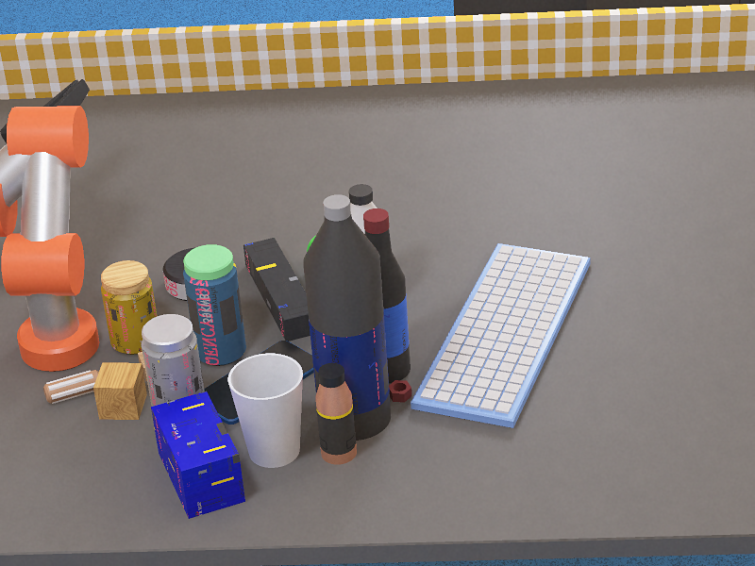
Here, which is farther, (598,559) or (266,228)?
(598,559)

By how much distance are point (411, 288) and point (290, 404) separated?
391 mm

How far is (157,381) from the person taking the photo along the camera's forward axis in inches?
83.02

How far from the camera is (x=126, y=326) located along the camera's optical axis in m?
2.27

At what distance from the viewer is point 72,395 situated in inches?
87.80

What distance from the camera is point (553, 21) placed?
9.131ft

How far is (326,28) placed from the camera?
2.80m

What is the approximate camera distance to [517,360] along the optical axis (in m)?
2.23

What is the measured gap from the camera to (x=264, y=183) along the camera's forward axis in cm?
263.1

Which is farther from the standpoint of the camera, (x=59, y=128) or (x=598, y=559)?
(x=598, y=559)

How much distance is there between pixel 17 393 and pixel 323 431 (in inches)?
16.79

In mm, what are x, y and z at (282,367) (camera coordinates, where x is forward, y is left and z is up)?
(2105, 112, -99)

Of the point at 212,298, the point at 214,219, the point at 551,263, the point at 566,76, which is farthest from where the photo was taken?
the point at 566,76

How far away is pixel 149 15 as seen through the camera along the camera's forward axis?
4684mm

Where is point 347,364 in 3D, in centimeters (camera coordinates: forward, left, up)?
(207.4, 3.4, -9.5)

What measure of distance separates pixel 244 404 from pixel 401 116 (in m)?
0.84

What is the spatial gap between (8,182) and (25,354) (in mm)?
221
